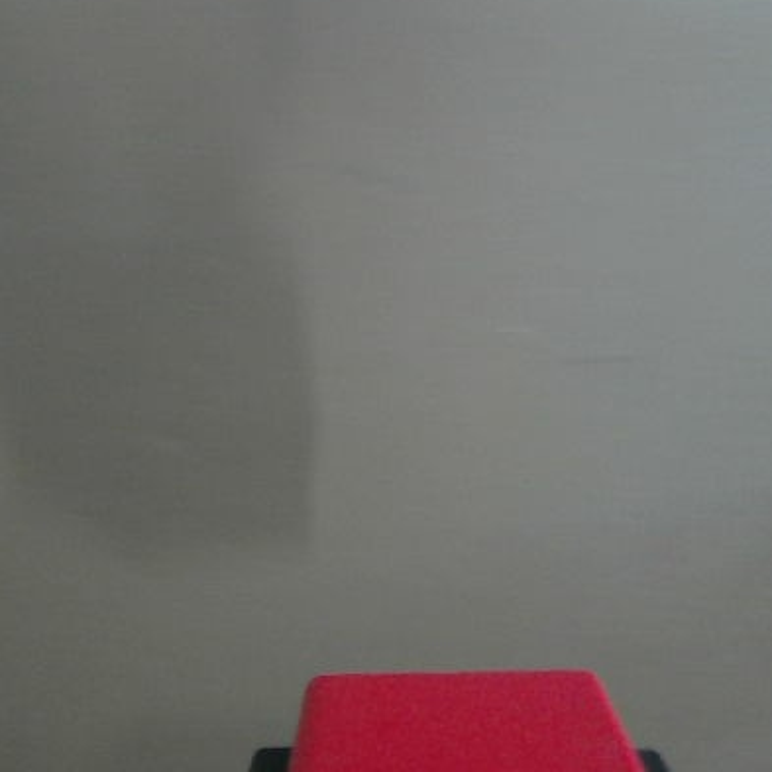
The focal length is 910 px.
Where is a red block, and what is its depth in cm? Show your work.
Location: (503, 721)
Opposite edges: (301, 720), (619, 720)
Apparent size = 619 - 301 = 318 px
Physical size ≈ 4.9 cm
Depth = focal length × physical size / apparent size = 910 × 4.9 / 318 = 14.0 cm
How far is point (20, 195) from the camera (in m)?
0.24
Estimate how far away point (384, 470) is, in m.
0.25
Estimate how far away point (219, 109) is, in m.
0.24
